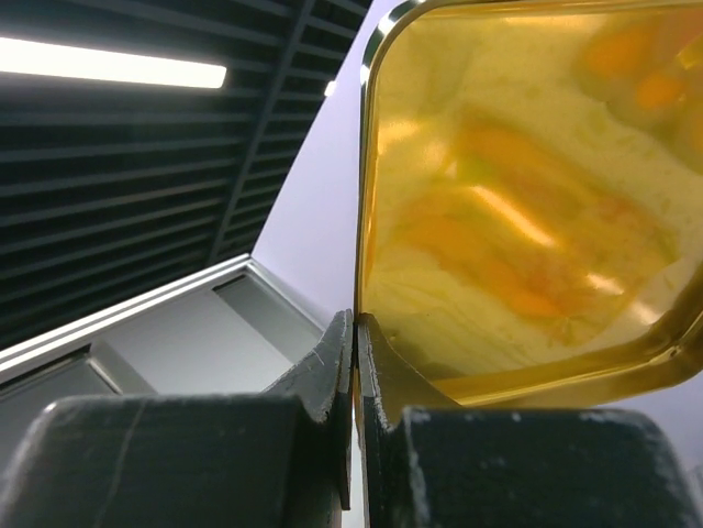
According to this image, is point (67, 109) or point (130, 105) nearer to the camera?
point (67, 109)

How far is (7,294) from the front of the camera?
2.203m

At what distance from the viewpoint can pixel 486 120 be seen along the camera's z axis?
17.4cm

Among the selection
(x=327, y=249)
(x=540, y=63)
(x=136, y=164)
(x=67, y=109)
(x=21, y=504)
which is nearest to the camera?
(x=21, y=504)

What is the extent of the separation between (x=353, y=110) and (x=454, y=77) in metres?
0.654

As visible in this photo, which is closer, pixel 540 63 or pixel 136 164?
pixel 540 63

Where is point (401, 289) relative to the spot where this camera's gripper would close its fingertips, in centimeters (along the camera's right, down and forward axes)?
(2.0, -0.9, 4.8)

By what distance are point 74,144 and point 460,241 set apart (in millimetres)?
2431

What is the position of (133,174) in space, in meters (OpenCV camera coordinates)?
(-1.292, -0.548, 2.443)

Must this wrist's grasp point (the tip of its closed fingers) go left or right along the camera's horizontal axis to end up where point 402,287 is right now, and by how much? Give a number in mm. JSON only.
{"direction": "right", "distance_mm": 21}

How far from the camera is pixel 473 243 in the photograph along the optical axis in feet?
0.662

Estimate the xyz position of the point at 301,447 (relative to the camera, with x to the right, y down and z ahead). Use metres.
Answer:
(-0.006, 0.017, 0.041)

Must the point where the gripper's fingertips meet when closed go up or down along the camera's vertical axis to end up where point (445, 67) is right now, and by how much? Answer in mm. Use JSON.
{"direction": "up", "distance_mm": 90}

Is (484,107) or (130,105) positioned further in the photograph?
(130,105)

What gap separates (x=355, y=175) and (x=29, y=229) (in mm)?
2069

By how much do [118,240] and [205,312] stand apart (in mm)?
781

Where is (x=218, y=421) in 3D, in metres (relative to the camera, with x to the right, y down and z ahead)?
(-0.011, 0.011, 0.033)

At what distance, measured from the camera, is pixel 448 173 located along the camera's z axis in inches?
7.15

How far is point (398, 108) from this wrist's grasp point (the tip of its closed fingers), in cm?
7.8

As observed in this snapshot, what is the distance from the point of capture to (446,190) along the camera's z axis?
0.185 metres

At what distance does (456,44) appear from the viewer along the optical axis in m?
0.150

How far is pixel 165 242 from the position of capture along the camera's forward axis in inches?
115.54

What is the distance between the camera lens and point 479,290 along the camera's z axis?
212 millimetres

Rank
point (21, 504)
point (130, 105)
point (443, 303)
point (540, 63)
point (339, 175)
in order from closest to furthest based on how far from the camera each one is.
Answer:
point (21, 504), point (540, 63), point (443, 303), point (339, 175), point (130, 105)

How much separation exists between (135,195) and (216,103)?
739 millimetres

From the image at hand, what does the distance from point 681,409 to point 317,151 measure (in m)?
0.776

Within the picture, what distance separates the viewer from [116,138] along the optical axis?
223.6 centimetres
